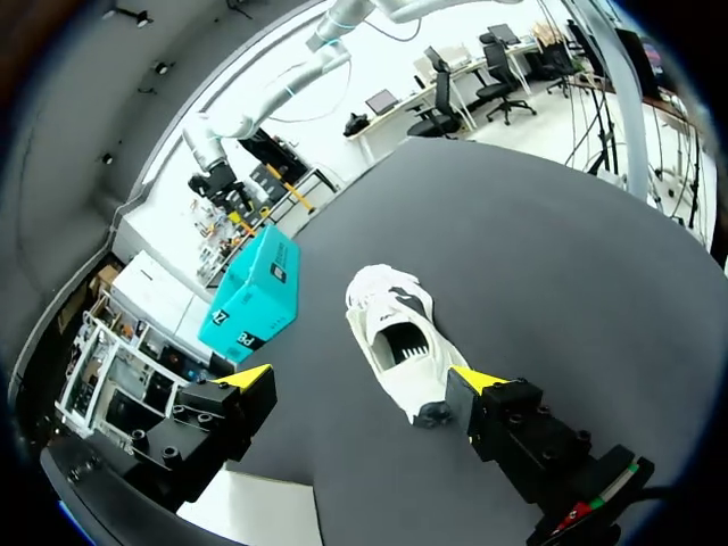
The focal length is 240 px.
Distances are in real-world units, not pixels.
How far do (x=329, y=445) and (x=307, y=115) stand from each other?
10.675ft

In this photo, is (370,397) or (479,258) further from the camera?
(479,258)

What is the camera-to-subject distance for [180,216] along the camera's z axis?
9.428 feet

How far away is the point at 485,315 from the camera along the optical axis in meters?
0.28

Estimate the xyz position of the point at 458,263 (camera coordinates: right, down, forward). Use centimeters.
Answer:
(15.6, -2.5, 36.4)

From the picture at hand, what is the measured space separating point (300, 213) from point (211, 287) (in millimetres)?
1805

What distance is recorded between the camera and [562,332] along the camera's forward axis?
0.20m

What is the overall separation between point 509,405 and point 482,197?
1.492 feet

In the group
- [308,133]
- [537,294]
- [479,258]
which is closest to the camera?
[537,294]

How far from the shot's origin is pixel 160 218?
2778 millimetres

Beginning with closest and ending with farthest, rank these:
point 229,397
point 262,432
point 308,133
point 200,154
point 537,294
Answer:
point 229,397
point 537,294
point 262,432
point 200,154
point 308,133

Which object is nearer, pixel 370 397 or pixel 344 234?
pixel 370 397

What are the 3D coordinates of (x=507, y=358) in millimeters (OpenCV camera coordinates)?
(166, 91, 226)

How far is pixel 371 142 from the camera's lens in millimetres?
2824

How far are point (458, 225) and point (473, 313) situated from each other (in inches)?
7.57

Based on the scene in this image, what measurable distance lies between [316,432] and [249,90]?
354.7 cm

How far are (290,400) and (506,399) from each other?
438 mm

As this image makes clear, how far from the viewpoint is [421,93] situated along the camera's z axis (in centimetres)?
211.8

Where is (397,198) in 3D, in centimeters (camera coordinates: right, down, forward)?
(10.0, -22.5, 64.3)

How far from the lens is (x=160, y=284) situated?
2.40m

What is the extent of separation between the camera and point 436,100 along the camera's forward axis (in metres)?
1.82

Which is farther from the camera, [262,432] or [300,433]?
[262,432]

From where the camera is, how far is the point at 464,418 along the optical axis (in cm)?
8.1
